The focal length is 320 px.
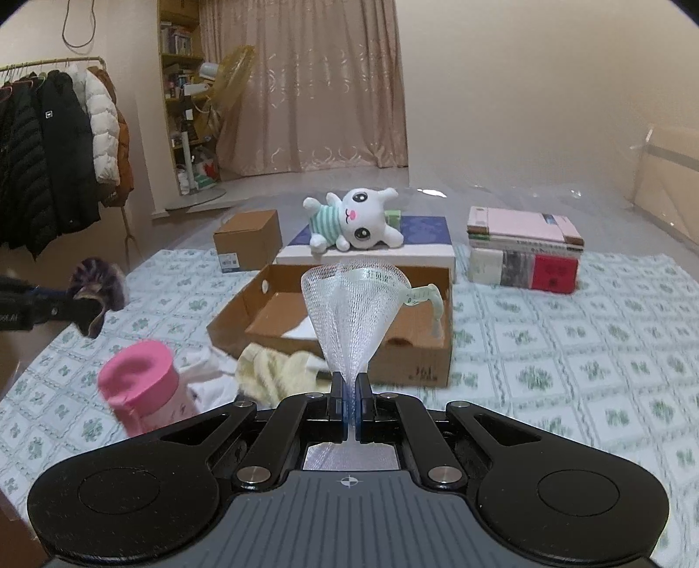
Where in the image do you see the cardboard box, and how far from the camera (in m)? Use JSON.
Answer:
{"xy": [430, 358], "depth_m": 0.366}

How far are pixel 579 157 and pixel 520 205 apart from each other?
55.6 cm

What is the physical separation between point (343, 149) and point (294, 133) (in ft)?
1.182

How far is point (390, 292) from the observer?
0.473 feet

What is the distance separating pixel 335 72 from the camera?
1.757 m

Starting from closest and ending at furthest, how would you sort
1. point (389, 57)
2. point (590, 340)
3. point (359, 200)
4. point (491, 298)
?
1. point (590, 340)
2. point (491, 298)
3. point (359, 200)
4. point (389, 57)

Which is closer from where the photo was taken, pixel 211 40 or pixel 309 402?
pixel 309 402

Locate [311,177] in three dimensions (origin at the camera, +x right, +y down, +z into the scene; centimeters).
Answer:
(-23.0, -77.1, 190.5)

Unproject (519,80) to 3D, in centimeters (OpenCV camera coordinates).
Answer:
(73.8, -96.1, 102.6)

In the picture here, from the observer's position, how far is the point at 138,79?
1252 mm

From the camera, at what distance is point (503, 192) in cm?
123.0

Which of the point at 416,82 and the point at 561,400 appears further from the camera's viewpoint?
the point at 416,82

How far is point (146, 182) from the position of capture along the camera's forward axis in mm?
1556

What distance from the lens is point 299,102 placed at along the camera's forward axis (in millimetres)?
1891

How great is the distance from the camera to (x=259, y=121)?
6.559 ft

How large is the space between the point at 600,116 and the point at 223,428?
1757 millimetres

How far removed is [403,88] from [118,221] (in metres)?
1.576

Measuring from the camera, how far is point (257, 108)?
1952 millimetres
